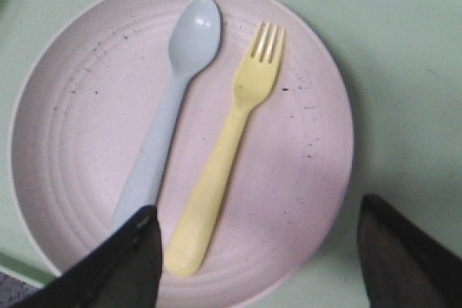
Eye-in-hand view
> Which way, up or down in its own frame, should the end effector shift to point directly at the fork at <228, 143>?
Down
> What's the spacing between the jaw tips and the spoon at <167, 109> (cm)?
16.0 centimetres
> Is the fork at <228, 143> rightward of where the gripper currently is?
No
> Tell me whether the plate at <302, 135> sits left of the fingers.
No
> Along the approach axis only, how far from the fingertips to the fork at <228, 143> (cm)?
13.9 centimetres
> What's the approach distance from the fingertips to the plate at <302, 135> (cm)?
14.4 centimetres
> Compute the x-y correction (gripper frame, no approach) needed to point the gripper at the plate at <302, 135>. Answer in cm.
Right 2.4 centimetres, down 3.3 centimetres
